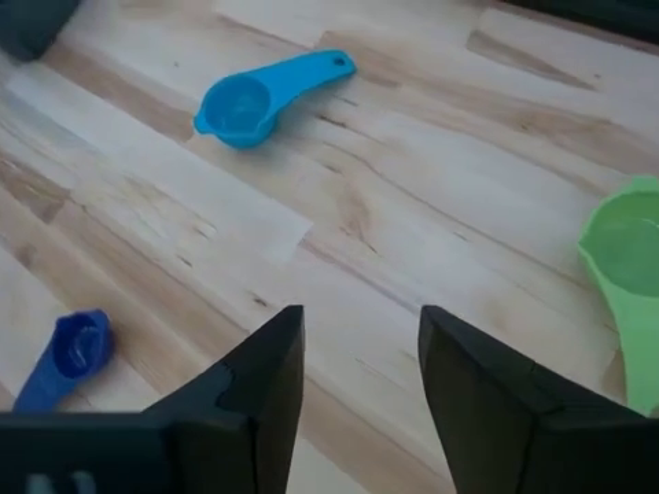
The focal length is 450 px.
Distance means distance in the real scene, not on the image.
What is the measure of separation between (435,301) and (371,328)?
0.156 ft

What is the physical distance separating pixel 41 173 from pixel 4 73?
0.164 m

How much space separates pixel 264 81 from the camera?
0.358 meters

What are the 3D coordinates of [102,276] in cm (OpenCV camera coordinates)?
(-19.9, 2.6, 38.5)

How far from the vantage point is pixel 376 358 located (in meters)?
0.301

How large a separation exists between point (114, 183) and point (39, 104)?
6.24 inches

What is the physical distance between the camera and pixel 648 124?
294mm

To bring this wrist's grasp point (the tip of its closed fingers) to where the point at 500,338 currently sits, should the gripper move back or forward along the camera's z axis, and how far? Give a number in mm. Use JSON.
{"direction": "forward", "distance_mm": 174}

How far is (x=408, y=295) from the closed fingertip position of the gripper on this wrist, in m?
0.204

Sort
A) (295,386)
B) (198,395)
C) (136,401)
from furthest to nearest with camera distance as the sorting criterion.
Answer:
(136,401) > (295,386) > (198,395)

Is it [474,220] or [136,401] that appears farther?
[136,401]

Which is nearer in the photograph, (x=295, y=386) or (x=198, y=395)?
(x=198, y=395)

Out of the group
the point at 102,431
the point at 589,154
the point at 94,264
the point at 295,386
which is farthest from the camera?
the point at 94,264

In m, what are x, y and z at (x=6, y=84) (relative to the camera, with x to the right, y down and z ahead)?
(-0.367, -0.184, 0.499)

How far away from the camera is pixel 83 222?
0.409 metres

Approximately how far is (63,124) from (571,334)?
493 millimetres

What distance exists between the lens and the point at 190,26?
17.40 inches

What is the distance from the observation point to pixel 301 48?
394 millimetres

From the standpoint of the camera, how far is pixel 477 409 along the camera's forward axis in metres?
0.074

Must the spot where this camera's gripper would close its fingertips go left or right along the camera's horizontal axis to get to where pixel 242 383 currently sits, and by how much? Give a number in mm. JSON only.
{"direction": "left", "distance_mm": 22}

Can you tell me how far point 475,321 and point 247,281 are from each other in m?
0.169

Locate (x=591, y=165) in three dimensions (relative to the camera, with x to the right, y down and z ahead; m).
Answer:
(0.173, -0.054, 0.297)

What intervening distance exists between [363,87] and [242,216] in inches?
5.65

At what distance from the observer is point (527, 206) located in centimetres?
30.1

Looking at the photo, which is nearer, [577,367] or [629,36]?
[577,367]

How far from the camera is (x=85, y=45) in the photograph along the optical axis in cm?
47.9

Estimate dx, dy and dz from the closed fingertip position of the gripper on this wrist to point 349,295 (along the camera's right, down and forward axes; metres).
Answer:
(0.005, 0.015, 0.210)
